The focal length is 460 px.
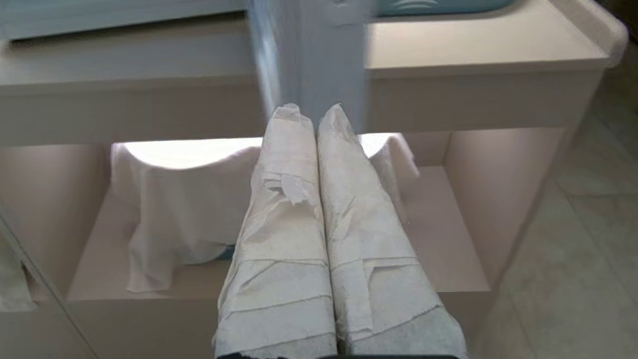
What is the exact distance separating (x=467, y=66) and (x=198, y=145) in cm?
46.5

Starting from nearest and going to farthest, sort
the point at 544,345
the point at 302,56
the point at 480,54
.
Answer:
1. the point at 302,56
2. the point at 480,54
3. the point at 544,345

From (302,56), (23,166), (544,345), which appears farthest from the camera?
(544,345)

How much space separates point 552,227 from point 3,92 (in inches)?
58.51

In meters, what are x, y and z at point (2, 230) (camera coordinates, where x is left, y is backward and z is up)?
(0.511, -0.705, -0.083)

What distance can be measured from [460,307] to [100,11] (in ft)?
2.618

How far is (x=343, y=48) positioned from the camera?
0.244 m

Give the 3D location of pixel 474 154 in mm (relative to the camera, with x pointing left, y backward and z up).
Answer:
(-299, -937, 49)

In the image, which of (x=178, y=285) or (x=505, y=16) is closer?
(x=505, y=16)

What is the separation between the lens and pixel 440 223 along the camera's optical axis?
3.277 feet

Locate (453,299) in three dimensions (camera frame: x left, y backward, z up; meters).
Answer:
(-0.248, -0.910, -0.226)

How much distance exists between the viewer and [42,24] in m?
0.555

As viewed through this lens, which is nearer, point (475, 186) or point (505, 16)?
point (505, 16)

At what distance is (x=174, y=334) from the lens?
0.951m

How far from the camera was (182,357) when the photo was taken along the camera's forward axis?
1.024 m

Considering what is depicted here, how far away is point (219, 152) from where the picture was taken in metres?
0.792

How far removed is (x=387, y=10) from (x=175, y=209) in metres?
0.487

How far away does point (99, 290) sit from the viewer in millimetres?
872

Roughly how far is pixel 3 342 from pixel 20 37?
0.699 metres

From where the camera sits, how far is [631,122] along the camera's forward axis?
183.9cm

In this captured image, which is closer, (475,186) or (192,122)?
(192,122)

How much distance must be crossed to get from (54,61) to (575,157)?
1674 millimetres

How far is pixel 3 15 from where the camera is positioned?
1.756 feet
